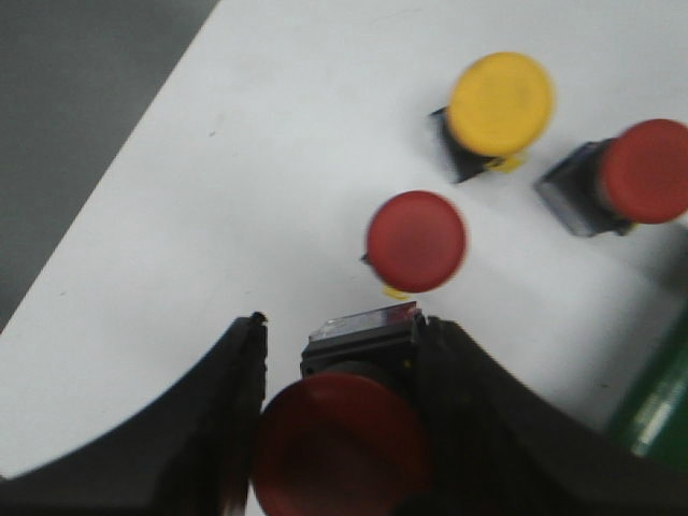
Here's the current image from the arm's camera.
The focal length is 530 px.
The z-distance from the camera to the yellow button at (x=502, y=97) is 0.196 meters.
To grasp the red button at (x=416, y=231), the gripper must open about 0.037 meters.
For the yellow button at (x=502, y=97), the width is 0.040 meters.
